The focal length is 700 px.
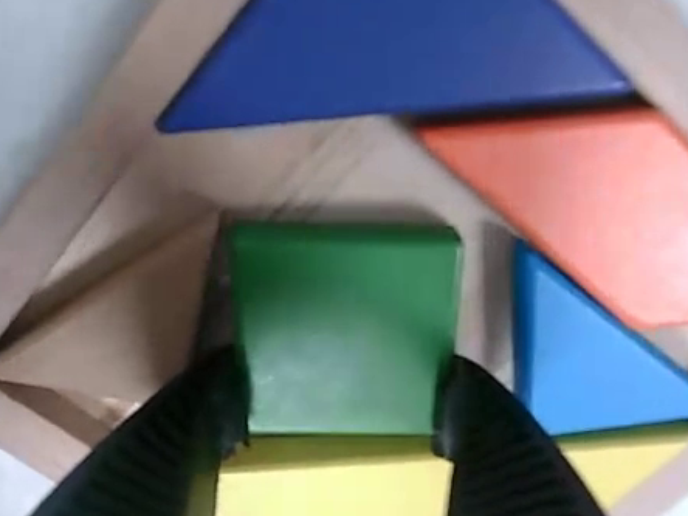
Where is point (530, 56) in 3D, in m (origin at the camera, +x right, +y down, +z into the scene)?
(0.029, -0.031, 0.110)

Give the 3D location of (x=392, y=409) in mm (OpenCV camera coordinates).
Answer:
(10, 31, 140)

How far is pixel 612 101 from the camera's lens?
11.7 cm

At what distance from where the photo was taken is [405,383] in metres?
0.137

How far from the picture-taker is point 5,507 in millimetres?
161

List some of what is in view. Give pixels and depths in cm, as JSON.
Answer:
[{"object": "dark blue large triangle", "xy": [397, 19], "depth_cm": 10.7}, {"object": "square wooden tray", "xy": [48, 199], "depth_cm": 12.0}, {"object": "light blue small triangle", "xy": [583, 361], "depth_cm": 14.0}, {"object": "orange parallelogram", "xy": [606, 206], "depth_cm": 12.4}, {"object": "green square", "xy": [343, 307], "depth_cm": 13.0}, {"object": "yellow triangle", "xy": [327, 501], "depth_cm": 15.1}]

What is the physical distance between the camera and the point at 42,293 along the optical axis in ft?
0.453

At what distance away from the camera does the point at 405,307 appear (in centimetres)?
13.0

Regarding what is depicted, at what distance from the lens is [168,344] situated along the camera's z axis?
13.5 cm

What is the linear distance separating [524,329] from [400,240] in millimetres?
33

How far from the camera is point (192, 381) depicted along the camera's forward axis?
0.119m

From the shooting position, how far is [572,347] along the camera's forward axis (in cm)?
13.9

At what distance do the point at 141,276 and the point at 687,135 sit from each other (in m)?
0.097

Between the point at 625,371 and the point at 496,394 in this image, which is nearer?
the point at 496,394

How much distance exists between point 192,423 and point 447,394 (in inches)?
1.74

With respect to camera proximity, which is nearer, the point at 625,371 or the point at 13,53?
the point at 13,53

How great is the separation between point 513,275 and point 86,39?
0.288ft
